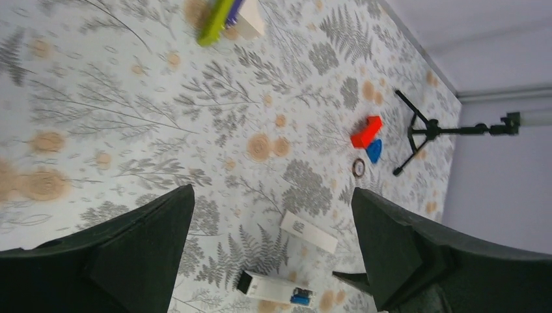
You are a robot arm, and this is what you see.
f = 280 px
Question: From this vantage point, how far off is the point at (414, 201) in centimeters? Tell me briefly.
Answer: 72.1 cm.

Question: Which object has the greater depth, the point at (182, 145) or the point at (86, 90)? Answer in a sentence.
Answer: I think the point at (182, 145).

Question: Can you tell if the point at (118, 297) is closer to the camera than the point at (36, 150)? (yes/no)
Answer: yes

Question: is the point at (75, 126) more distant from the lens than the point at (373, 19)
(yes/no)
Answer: no

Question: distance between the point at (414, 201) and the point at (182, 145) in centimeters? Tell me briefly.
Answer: ~62.3 cm

